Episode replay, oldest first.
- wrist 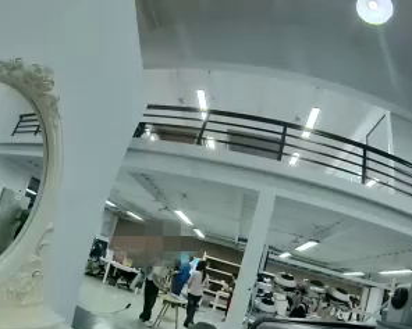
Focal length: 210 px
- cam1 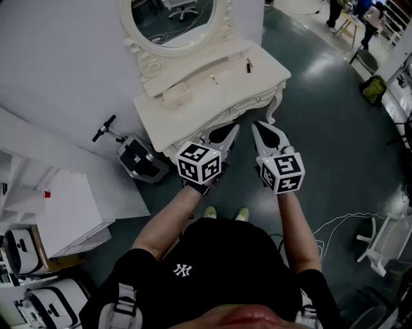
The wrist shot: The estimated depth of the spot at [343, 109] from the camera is 415 centimeters.
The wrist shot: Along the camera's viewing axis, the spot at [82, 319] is 199 centimeters out.
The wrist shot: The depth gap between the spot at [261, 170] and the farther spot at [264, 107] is 200 centimeters.
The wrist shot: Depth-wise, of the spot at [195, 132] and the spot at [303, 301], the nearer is the spot at [303, 301].
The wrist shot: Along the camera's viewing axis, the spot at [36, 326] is 40 centimeters out.
